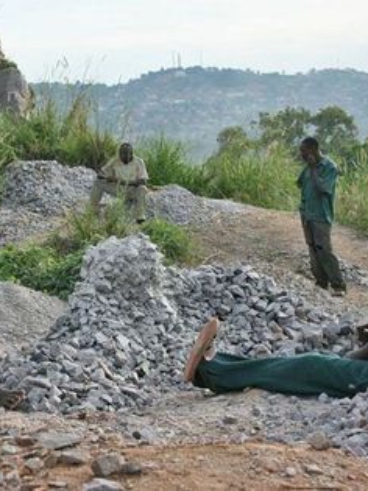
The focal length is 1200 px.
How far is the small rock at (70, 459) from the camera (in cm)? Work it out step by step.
Endpoints: (56, 458), (87, 458)
Real size ≈ 8.2 cm
Apparent size = 87 - 56 = 31 px
Depth = focal length × real size / apparent size = 1200 × 8.2 / 31 = 317.4 cm
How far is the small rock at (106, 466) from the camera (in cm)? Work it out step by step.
Endpoints: (91, 463), (124, 463)
Real size ≈ 8.5 cm
Apparent size = 124 - 91 = 33 px
Depth = focal length × real size / apparent size = 1200 × 8.5 / 33 = 309.1 cm
